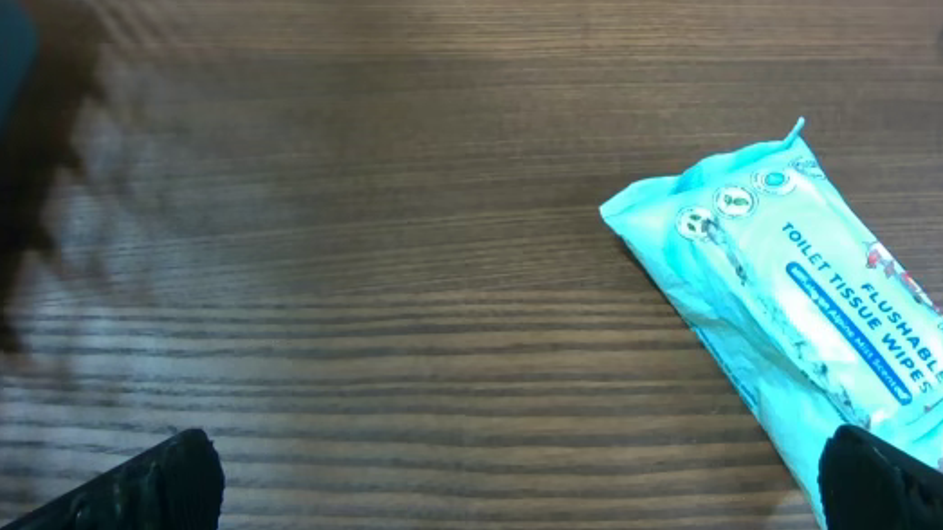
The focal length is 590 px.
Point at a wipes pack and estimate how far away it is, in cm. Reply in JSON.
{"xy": [837, 348], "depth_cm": 17.1}
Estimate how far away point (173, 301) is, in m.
0.205
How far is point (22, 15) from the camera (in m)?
0.248
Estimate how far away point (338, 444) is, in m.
0.186
